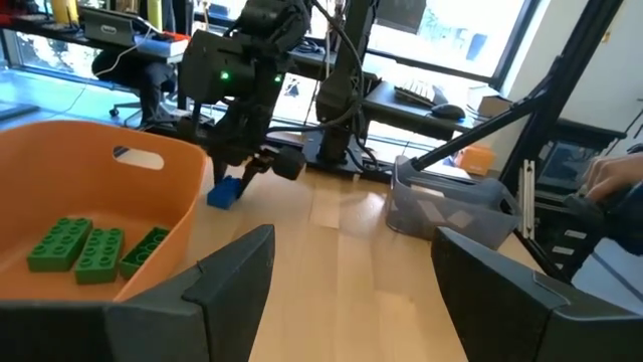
Please state the horizontal and vertical adjustment that aligns the gripper's axis with the green block near (52,256). -> 26 cm to the left and 11 cm down to line up with the green block near (52,256).
What distance is the green block near (52,256) from the camera at? -> About 30 cm.
